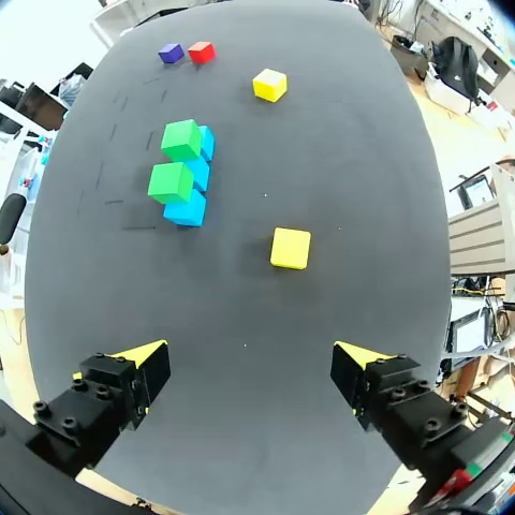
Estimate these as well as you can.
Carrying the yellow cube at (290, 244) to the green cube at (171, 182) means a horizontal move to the left in the frame.
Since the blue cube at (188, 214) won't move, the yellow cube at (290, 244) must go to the left in the image to meet it.
